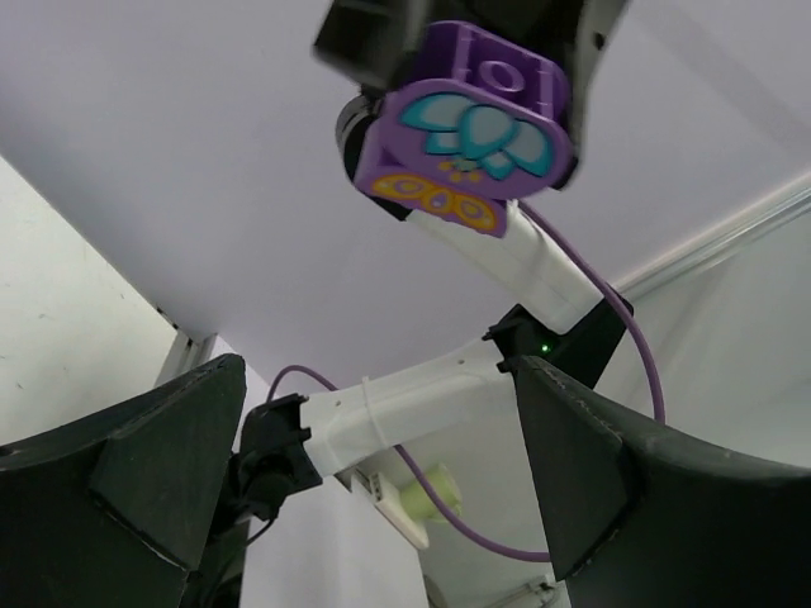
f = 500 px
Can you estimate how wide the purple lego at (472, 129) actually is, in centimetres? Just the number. 6.5
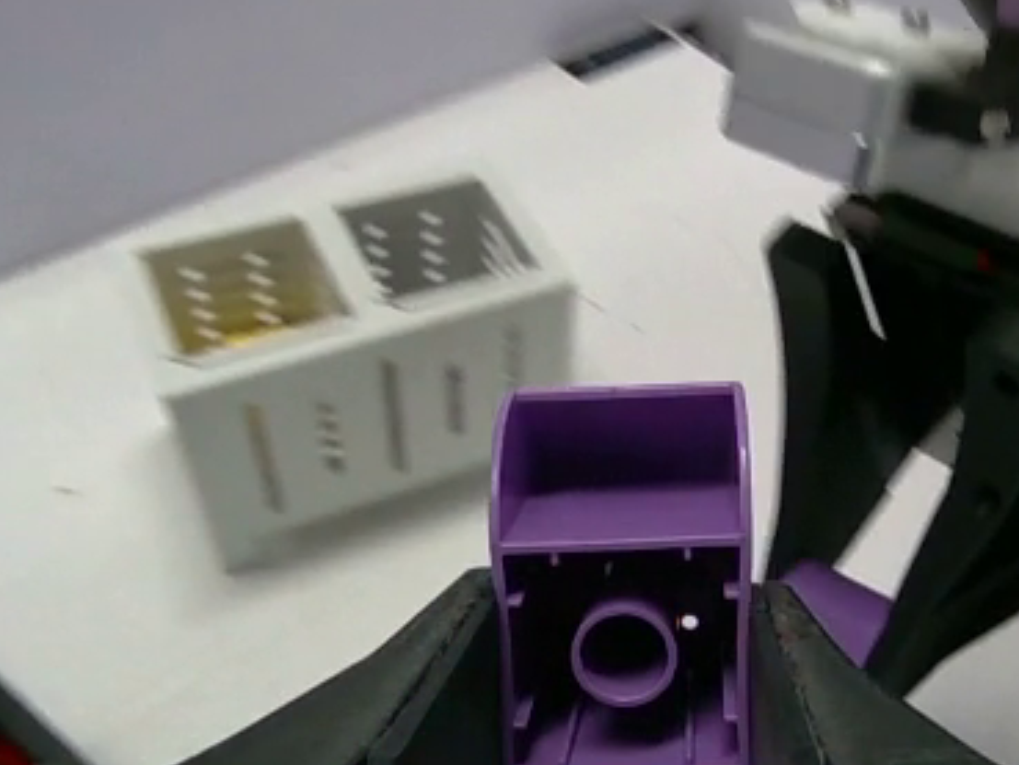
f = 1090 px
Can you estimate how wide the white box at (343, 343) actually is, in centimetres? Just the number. 18.4
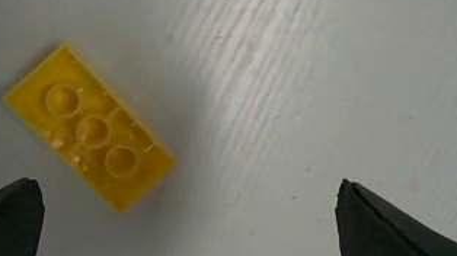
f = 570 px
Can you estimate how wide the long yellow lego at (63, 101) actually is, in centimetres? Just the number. 3.1
